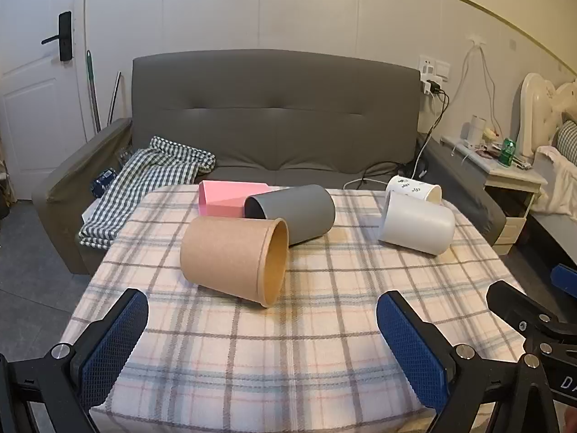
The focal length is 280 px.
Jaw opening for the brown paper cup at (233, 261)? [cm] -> Best guess: 7.1 cm.
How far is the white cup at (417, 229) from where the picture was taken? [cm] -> The camera is 32.5 cm from the white cup at (417, 229).
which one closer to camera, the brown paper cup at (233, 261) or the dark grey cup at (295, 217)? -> the brown paper cup
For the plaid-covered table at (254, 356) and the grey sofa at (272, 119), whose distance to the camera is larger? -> My answer is the grey sofa.
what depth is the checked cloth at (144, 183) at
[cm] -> It's 81.6 cm away.
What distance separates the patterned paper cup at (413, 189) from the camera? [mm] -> 398 mm from the camera.
